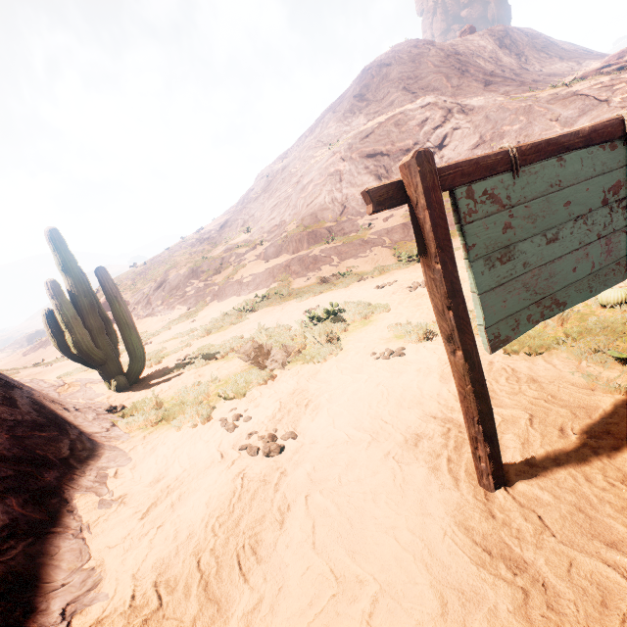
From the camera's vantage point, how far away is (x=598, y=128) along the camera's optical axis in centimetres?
235

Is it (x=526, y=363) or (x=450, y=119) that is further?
(x=450, y=119)

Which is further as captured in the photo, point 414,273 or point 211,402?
point 414,273

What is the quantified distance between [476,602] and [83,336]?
799 cm

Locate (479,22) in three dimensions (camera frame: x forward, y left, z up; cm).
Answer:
(6888, -3648, 6403)

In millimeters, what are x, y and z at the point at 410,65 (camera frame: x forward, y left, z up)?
(36438, -11330, 28865)

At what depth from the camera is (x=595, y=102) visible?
18.0m

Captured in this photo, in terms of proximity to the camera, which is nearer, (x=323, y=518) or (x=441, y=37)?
(x=323, y=518)

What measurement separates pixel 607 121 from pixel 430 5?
9719 cm

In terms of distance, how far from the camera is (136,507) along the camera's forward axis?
3.08 meters

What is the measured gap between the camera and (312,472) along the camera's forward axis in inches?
106

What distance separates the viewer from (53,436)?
402 cm

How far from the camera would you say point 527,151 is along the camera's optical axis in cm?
212

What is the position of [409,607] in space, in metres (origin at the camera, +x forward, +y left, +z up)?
(1.57, -0.48, -1.47)

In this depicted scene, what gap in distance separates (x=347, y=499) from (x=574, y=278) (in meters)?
2.42

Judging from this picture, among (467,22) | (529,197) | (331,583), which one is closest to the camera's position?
(331,583)

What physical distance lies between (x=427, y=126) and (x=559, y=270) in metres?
26.4

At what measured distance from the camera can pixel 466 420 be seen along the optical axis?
2.11m

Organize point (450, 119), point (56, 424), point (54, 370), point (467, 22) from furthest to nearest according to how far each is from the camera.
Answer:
1. point (467, 22)
2. point (450, 119)
3. point (54, 370)
4. point (56, 424)

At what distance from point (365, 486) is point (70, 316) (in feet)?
23.7

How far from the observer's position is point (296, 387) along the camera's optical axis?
4.73 m

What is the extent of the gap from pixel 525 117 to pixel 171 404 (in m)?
25.2

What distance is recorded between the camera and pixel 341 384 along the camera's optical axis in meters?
4.42
